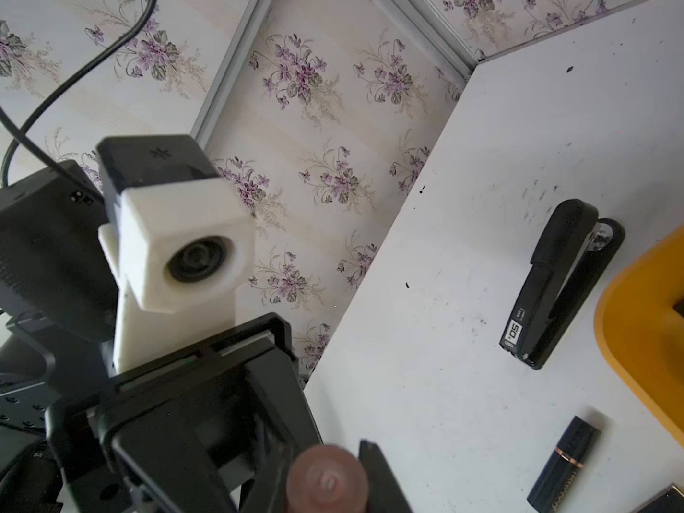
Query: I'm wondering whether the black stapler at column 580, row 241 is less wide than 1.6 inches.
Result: nope
